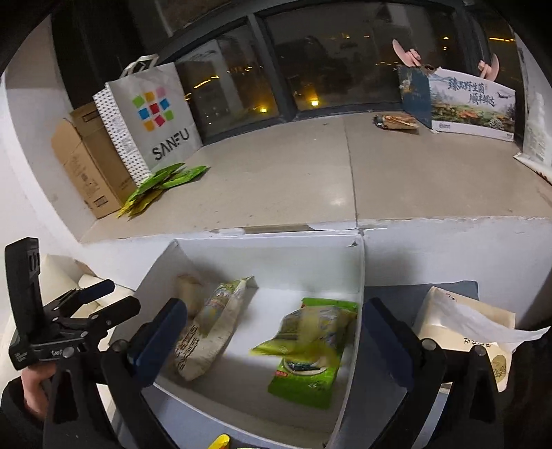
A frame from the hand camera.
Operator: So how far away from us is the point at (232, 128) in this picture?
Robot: 724 mm
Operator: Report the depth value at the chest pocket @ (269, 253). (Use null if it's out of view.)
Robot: null
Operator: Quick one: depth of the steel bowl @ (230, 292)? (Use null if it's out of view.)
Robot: null
